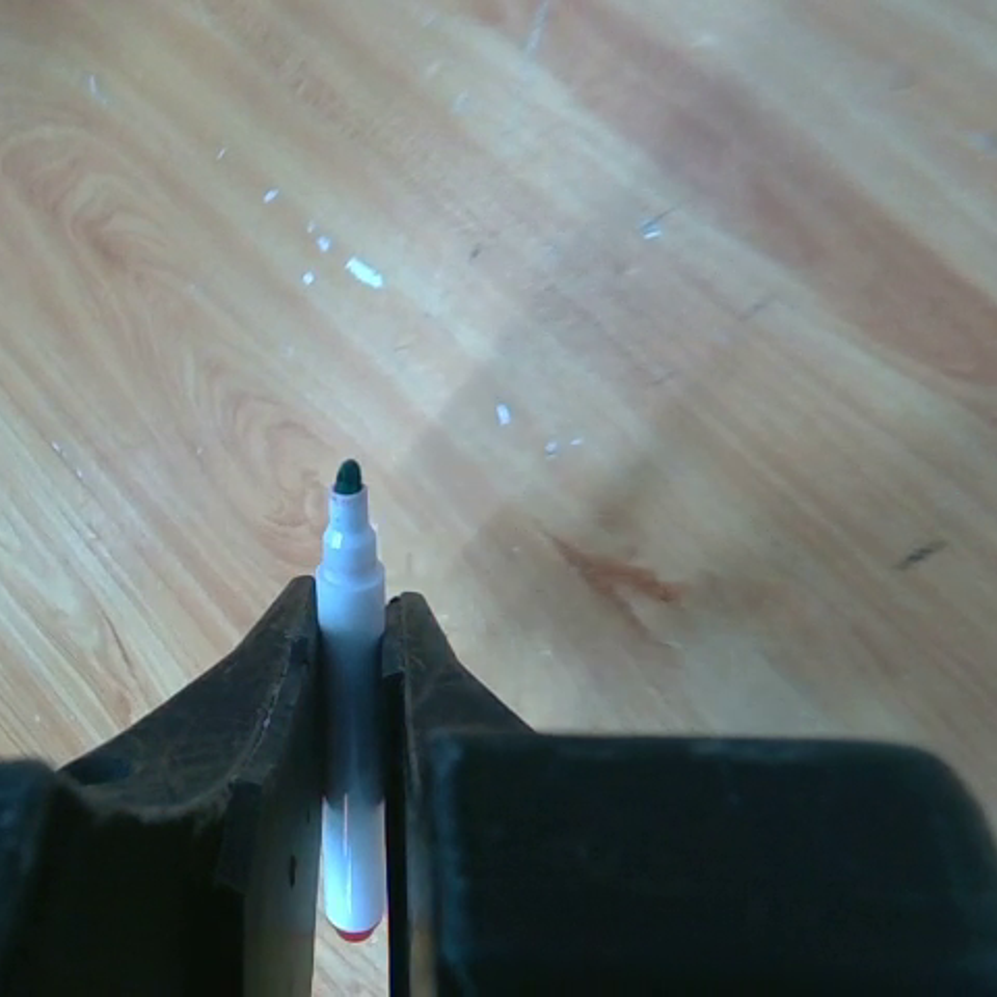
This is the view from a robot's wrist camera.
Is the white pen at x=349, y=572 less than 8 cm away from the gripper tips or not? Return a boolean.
true
